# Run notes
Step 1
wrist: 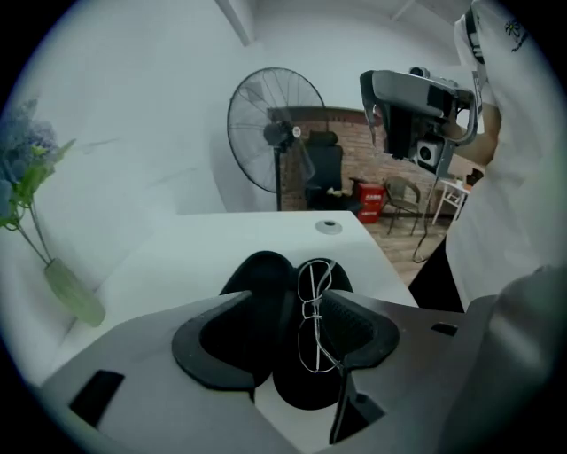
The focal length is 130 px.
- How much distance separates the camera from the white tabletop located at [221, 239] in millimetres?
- around 305mm
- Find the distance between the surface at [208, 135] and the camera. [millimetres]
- around 562mm
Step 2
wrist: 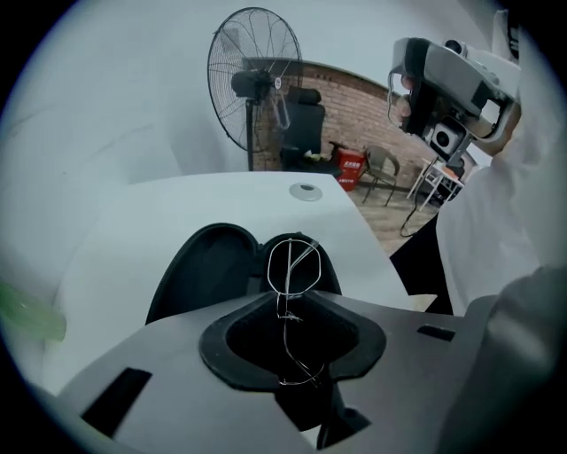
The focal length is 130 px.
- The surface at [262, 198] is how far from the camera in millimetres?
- around 251mm
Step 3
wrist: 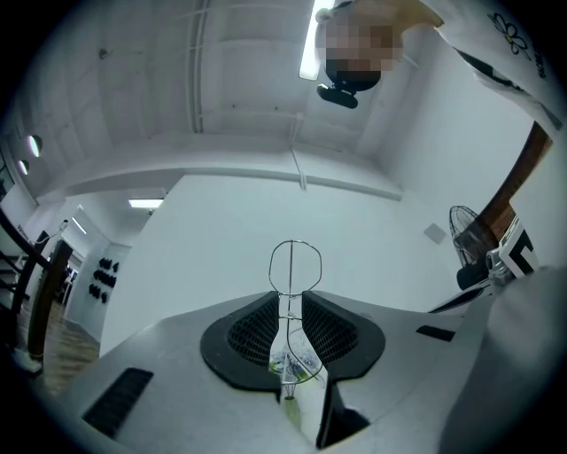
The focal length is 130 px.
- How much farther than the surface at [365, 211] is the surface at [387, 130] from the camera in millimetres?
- around 457mm
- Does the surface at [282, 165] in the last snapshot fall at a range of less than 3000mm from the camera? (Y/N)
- Y
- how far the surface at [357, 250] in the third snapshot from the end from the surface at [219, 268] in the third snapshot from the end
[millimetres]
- around 275mm
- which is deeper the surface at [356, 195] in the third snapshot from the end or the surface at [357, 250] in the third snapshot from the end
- the surface at [356, 195] in the third snapshot from the end
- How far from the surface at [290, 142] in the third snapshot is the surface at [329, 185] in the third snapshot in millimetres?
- around 999mm
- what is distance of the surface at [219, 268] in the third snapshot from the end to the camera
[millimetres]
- around 230mm
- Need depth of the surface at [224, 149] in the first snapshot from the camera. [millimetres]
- around 732mm
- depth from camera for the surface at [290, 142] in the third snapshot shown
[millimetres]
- around 1669mm
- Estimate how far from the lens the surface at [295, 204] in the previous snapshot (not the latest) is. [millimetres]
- around 245mm
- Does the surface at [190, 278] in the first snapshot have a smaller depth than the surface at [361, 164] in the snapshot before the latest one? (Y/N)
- Y
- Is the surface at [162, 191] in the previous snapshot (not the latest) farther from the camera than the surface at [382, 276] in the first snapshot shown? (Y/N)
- Y
